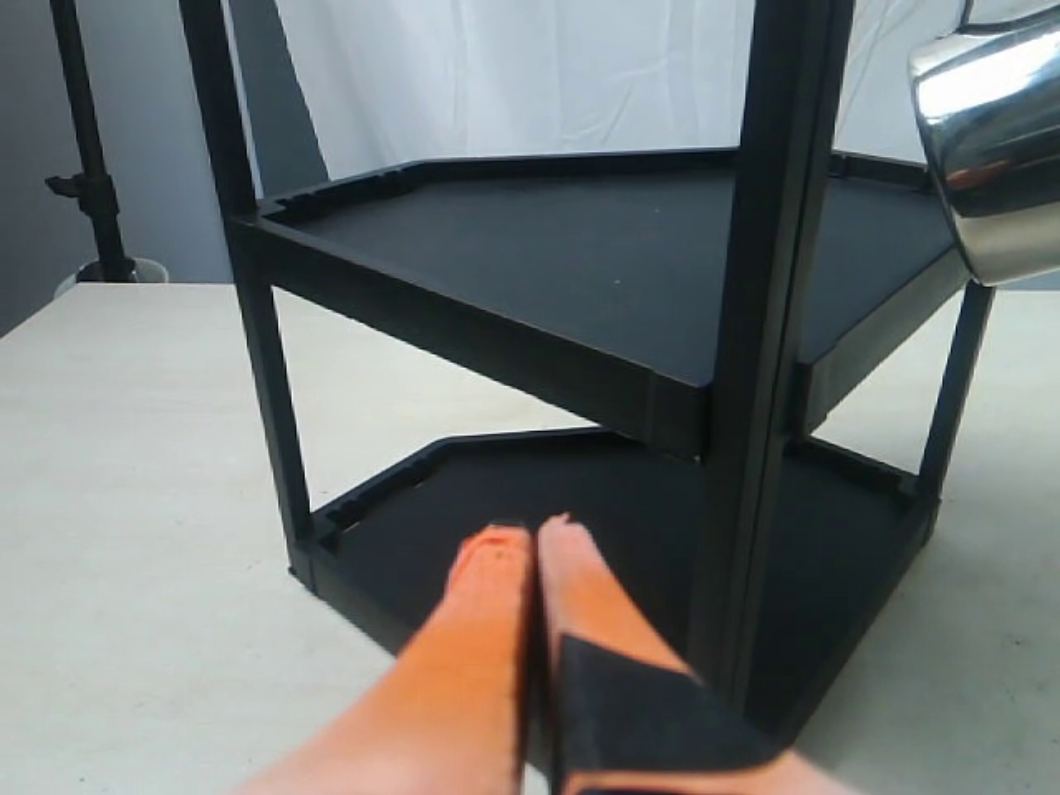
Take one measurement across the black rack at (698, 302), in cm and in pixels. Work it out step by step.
True size: about 32.6 cm
Edge pixels: (254, 369), (973, 369)
Size in pixels = 973 - 254 = 719 px
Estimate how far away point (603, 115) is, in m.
0.84
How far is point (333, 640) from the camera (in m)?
0.38
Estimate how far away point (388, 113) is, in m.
0.88
